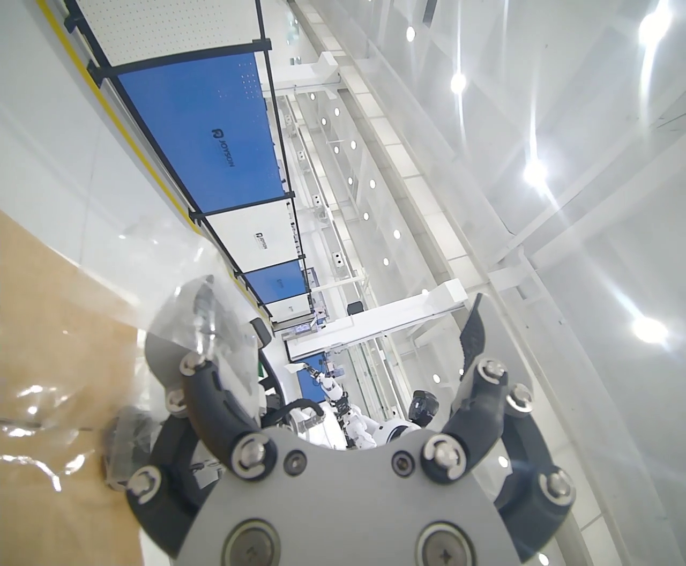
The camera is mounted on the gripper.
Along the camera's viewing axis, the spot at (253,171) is 2.52m out.
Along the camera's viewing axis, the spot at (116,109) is 1.70m out.
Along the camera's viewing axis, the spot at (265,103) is 2.03m out.
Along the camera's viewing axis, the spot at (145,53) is 1.51m out.
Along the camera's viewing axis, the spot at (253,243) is 3.40m out.
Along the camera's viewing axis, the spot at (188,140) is 2.07m out.
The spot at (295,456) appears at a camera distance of 0.06m.
